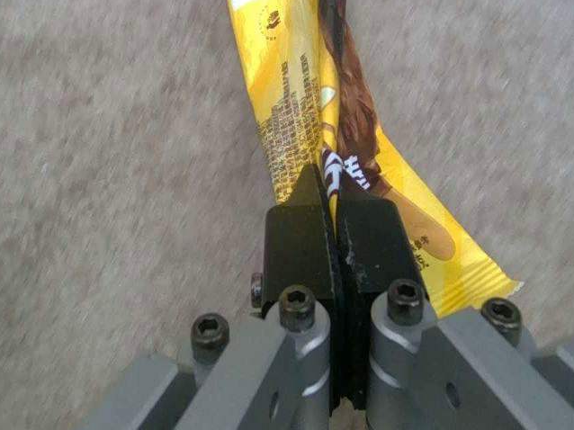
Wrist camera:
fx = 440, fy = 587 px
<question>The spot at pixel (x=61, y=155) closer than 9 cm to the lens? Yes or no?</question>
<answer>no</answer>
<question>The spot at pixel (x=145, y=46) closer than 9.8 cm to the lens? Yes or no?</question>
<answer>no</answer>
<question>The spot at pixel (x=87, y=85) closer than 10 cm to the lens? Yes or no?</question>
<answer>no</answer>
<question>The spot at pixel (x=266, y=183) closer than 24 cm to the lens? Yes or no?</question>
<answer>yes</answer>
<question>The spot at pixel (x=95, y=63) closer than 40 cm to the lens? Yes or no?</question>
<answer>yes</answer>
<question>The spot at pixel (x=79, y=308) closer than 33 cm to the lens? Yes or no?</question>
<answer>yes</answer>
